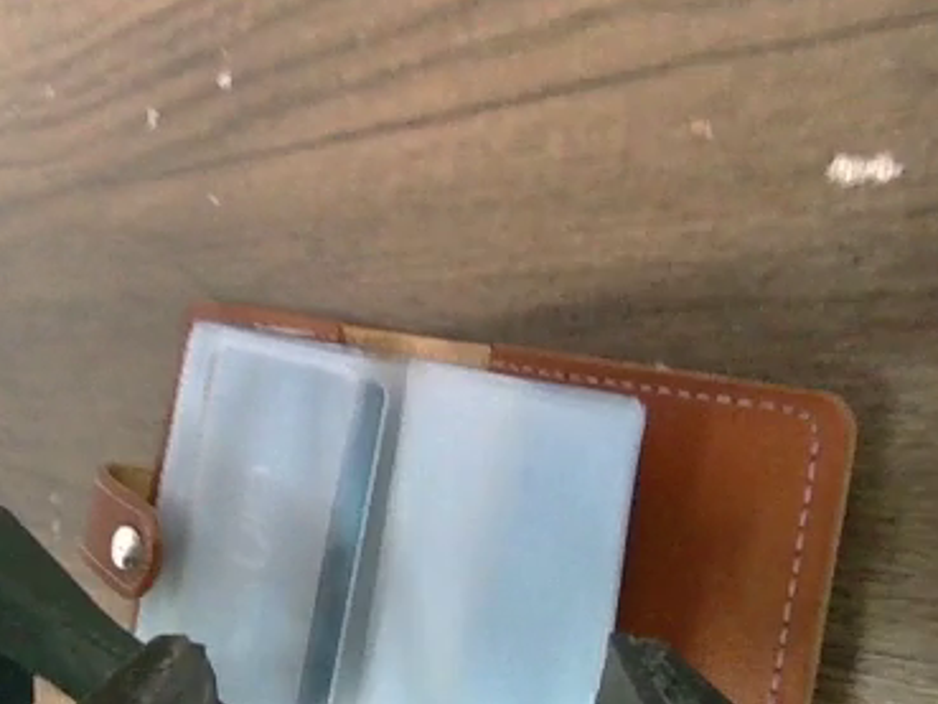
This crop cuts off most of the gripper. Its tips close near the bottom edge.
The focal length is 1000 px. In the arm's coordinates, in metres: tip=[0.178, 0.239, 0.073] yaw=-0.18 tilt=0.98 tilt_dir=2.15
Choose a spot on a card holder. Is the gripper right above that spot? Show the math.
Card holder: pixel (740, 496)
Spot straight below the gripper: (727, 656)
Gap right in the image ≈ 0.008 m
Gap up in the image ≈ 0.021 m
Image right, in the arm's axes = (cos(yaw), sin(yaw)) = (cos(-0.18), sin(-0.18)) = (0.984, -0.179)
Image up, in the arm's axes = (-sin(yaw), cos(yaw)) = (0.179, 0.984)
Move = gap right × image right + gap up × image up = 0.008 × (0.984, -0.179) + 0.021 × (0.179, 0.984) = (0.012, 0.019) m
Target = tip + move = (0.178, 0.239) + (0.012, 0.019) = (0.190, 0.258) m
Length of the move = √(0.012² + 0.019²) = 0.022 m
Lined up (within 0.02 m)? 0.022 ≥ 0.02, so no
